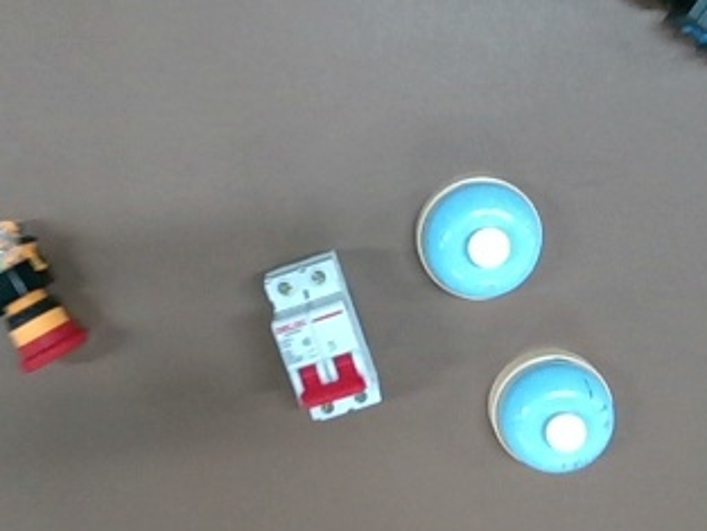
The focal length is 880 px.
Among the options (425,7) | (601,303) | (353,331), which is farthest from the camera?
(601,303)

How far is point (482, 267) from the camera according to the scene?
1.406ft

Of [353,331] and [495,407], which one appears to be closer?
[353,331]

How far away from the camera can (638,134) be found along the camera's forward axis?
457 millimetres

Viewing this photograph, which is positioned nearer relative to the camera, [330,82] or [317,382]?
[317,382]

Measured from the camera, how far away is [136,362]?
0.477 meters

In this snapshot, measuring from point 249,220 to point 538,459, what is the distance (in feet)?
0.641

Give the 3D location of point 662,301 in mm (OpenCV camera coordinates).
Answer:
(164, 19, 473)

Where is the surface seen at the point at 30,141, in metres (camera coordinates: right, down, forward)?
(-0.171, -0.066, 0.454)

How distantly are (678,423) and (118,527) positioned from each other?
31.9 cm

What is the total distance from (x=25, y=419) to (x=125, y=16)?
0.227 m

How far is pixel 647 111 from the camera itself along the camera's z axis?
0.455 metres

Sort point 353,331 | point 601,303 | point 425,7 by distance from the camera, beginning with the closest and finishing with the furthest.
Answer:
point 353,331 < point 425,7 < point 601,303

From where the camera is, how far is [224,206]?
46.2cm

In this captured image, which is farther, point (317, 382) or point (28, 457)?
point (28, 457)

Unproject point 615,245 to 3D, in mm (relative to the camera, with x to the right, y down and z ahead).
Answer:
(138, -11, 468)

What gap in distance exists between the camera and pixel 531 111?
0.455m

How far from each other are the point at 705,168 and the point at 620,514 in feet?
0.642

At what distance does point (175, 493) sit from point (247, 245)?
149mm

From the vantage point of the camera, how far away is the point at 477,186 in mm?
442

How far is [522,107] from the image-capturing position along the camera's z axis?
45.4 cm

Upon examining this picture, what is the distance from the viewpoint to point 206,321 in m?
0.473

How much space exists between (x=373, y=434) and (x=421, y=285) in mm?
88
